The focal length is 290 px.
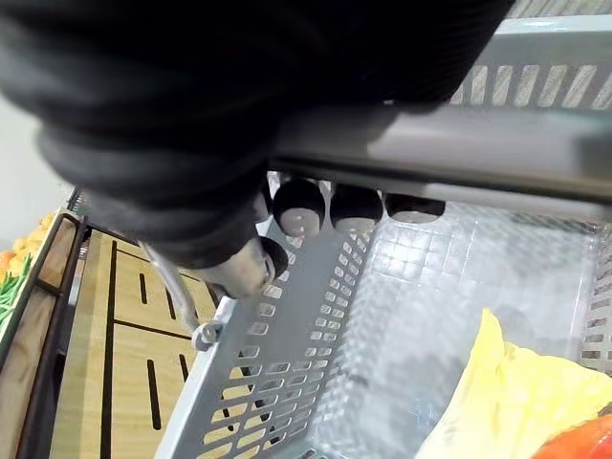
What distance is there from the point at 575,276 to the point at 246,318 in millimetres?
285

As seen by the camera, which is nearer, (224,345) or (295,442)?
(224,345)

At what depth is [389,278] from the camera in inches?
12.77

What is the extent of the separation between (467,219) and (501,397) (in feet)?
0.58

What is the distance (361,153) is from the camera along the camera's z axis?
68mm

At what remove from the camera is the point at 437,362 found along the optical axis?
275 mm

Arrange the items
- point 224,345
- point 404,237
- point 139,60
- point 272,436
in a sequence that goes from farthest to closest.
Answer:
point 404,237, point 272,436, point 224,345, point 139,60

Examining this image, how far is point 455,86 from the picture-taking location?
0.234 ft

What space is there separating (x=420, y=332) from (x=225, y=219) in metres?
0.28

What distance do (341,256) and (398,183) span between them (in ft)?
0.67

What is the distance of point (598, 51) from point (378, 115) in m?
0.16

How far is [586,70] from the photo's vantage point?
0.15 m

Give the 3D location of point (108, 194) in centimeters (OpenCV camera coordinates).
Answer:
(-3.6, -0.9, 5.5)

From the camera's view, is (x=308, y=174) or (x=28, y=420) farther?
(x=28, y=420)

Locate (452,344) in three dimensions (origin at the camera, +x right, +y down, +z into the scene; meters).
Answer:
(0.146, 0.099, 0.274)

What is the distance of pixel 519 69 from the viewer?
176mm

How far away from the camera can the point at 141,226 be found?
0.202ft

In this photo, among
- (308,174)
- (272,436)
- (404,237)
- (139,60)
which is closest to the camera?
(139,60)

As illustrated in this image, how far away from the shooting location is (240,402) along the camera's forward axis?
196 millimetres

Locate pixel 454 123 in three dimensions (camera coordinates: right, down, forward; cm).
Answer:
(3.2, -2.4, 5.9)

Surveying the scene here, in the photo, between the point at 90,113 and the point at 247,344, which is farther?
the point at 247,344

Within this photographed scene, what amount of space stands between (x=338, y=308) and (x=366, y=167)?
0.24 metres

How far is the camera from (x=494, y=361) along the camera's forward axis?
209mm
